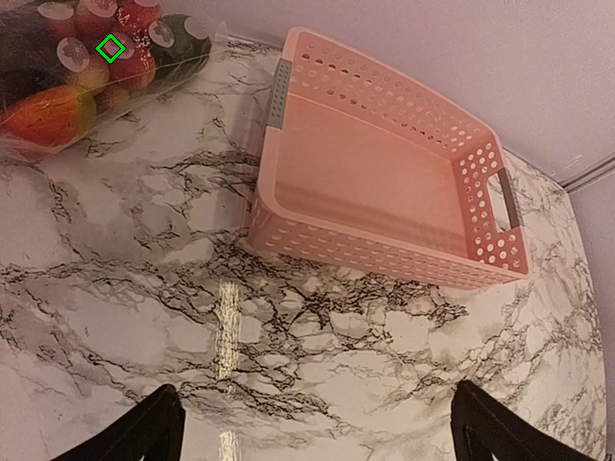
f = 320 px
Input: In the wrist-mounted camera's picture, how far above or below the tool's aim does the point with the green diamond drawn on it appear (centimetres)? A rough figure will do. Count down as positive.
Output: -14
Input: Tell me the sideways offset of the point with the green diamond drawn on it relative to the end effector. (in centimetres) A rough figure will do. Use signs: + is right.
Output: -15
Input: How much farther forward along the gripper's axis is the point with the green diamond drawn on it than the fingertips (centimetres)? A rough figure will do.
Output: 15
